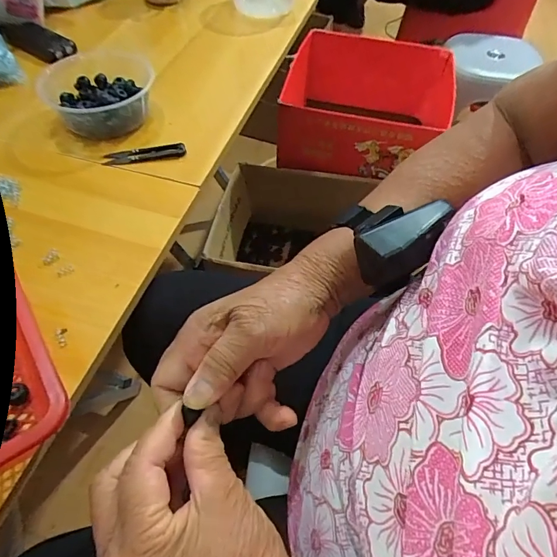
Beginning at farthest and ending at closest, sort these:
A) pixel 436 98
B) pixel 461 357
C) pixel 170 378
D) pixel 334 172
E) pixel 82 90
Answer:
pixel 436 98 → pixel 334 172 → pixel 82 90 → pixel 170 378 → pixel 461 357

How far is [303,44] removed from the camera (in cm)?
107.0

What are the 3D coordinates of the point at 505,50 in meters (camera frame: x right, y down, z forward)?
(0.630, -0.631, 1.146)

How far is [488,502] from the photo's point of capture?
14.2 cm

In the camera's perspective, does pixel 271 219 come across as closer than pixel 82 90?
No

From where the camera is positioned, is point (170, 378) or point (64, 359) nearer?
point (170, 378)

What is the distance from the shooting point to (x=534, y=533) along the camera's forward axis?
124mm

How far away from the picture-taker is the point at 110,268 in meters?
0.428

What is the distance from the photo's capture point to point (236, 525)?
0.669ft

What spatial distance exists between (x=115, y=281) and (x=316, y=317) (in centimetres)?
24.4

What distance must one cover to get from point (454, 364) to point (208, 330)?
0.138 metres

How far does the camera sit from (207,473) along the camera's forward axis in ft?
0.726

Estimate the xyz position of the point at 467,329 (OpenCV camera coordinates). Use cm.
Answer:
(8.6, 2.3, 18.8)

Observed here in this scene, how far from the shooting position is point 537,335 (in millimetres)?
160

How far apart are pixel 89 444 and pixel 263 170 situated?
2.200 ft

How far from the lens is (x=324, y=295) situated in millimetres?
267

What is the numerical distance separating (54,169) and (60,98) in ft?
0.373

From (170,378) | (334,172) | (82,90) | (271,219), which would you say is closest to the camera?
(170,378)

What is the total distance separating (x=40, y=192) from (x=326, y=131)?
1.882 feet

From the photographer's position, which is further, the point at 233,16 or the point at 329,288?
the point at 233,16

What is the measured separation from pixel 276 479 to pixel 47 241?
346 mm

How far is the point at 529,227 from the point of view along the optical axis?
0.583ft

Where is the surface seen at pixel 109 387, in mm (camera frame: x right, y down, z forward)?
(-314, 201, 767)
